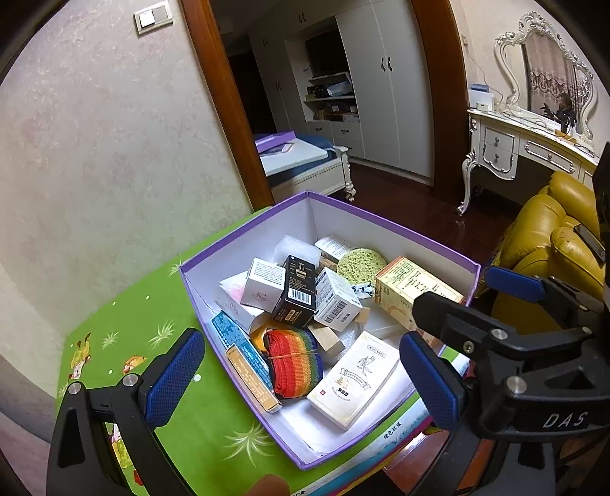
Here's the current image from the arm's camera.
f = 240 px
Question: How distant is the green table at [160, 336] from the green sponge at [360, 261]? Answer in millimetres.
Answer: Roughly 349mm.

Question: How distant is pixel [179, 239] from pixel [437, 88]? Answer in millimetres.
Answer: Roughly 1693mm.

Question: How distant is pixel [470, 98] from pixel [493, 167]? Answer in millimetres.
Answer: Roughly 470mm.

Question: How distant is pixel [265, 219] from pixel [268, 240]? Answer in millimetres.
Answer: Roughly 33mm.

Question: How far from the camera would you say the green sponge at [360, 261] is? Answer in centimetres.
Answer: Roughly 29.1cm.

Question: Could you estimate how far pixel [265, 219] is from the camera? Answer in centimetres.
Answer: Roughly 33.0cm.

